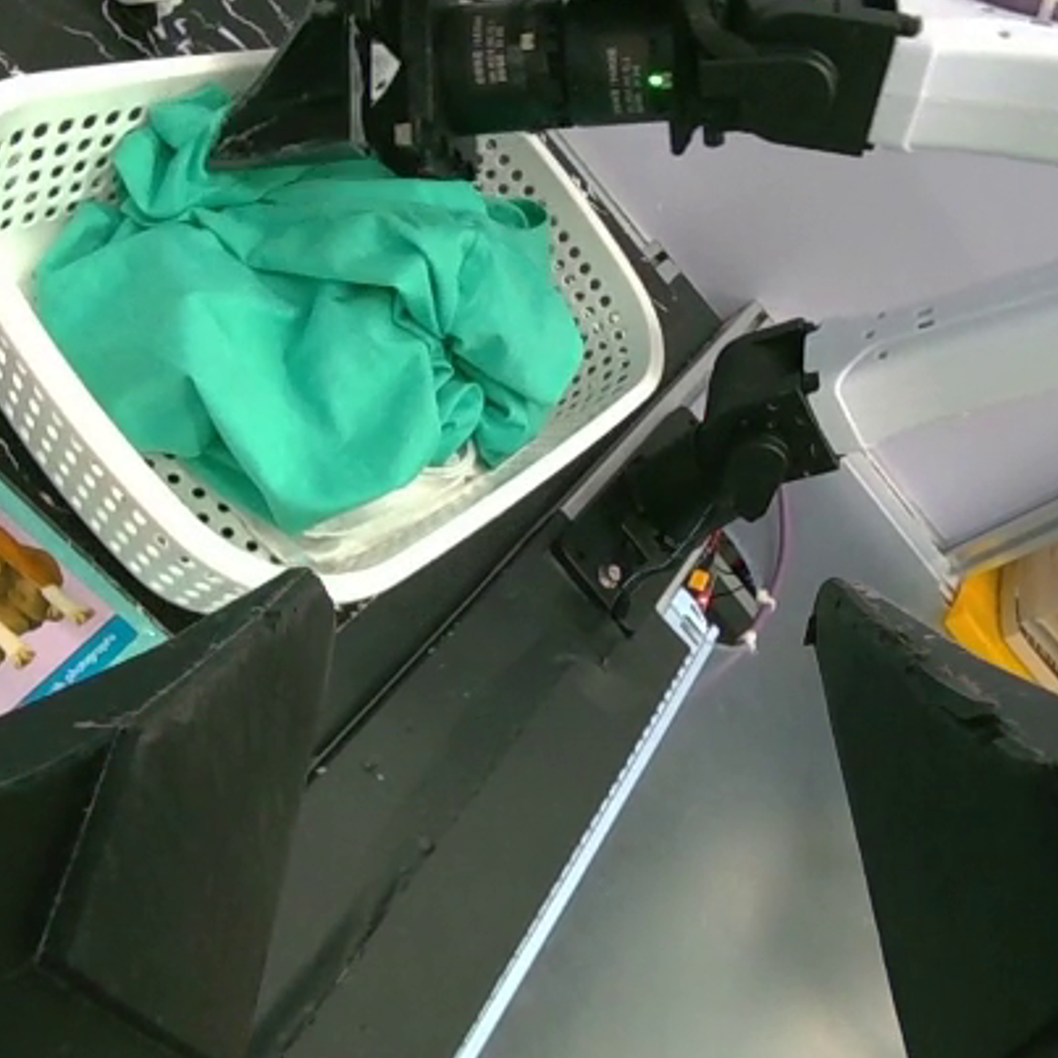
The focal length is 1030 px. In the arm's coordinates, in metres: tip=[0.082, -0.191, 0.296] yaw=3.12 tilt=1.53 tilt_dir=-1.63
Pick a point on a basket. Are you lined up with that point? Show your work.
Basket: at (24, 145)
Going straight down, the gripper lands at: (6, 936)
Error right in the picture ≈ -0.099 m
Error up in the picture ≈ 0.262 m
Picture right, in the arm's axes = (cos(yaw), sin(yaw)) = (cos(3.12), sin(3.12)) = (-1.000, 0.022)
Picture up, in the arm's axes = (-sin(yaw), cos(yaw)) = (-0.022, -1.000)
Move = error right * picture right + error up * picture up = -0.099 * (-1.000, 0.022) + 0.262 * (-0.022, -1.000) = (0.093, -0.264) m
Goal = tip + move = (0.082, -0.191) + (0.093, -0.264) = (0.175, -0.455) m
Length of the move = sqrt(0.093^2 + (-0.264)^2) = 0.280 m
Lined up (within 0.02 m)? 0.280 >= 0.02, so no
